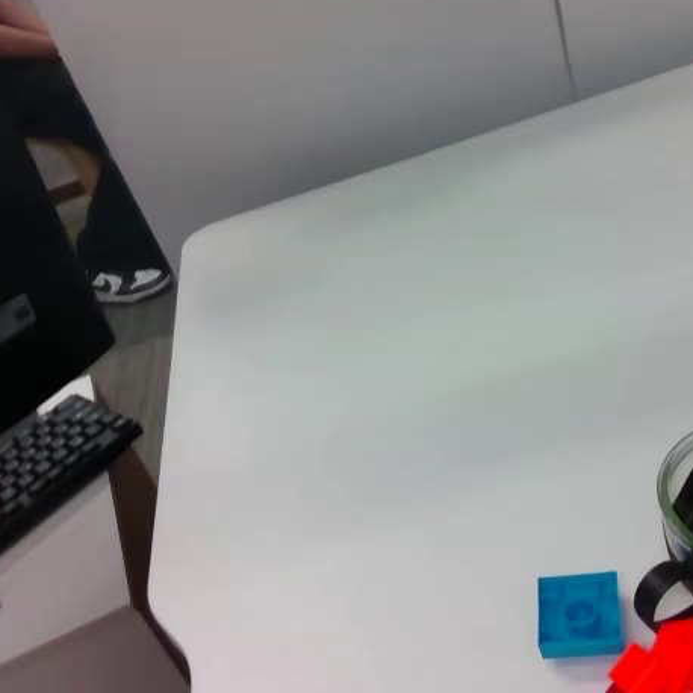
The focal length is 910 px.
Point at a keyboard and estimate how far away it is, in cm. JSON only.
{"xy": [15, 483], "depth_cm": 82.7}
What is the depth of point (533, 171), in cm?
66.6
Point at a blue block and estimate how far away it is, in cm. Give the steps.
Location: (578, 616)
Endpoints: (537, 618), (621, 612)
Apparent span = √((621 - 537)² + (618 - 612)²) = 84 px
Physical span ≈ 3.2 cm
Depth = focal length × physical span / apparent span = 910 × 3.2 / 84 = 34.7 cm
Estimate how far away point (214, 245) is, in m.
0.71
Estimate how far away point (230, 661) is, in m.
0.39
